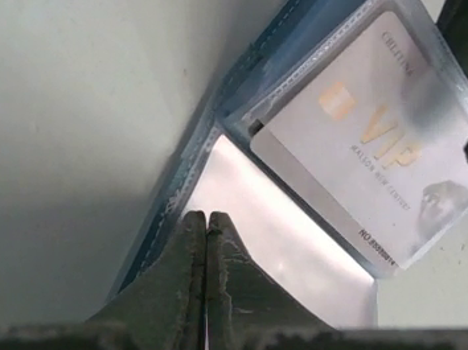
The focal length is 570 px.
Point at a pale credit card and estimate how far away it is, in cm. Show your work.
Pixel: (364, 139)
Edges: (318, 213), (447, 86)
Apparent size = sqrt((447 - 318)**2 + (213 - 86)**2) = 181 px
Real size ~ 5.5 cm
Distance from the camera = focal length * real size / apparent size = 570 * 5.5 / 181 = 17.3 cm
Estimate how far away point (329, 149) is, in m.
0.169
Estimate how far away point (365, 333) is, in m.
0.034
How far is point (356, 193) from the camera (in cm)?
17.8
